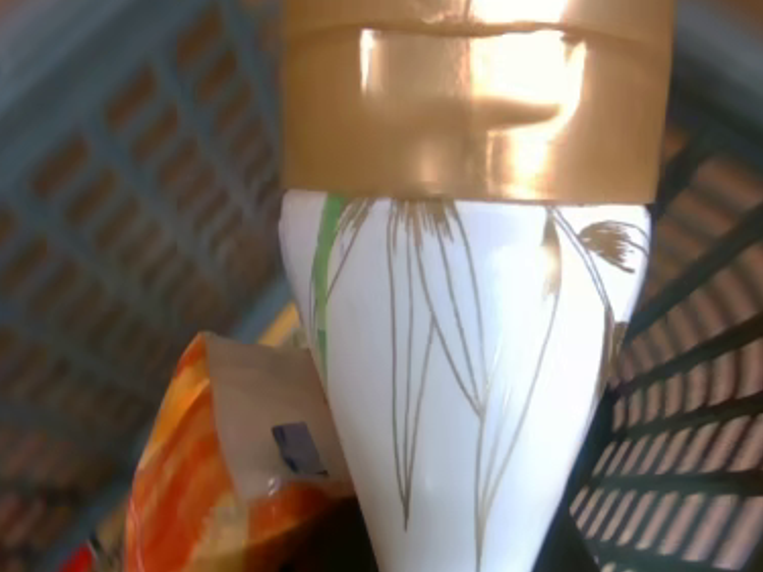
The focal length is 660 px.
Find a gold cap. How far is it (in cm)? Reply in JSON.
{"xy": [481, 31], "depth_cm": 6.4}
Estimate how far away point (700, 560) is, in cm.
21.5
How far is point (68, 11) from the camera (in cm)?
21.6
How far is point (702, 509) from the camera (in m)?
0.23
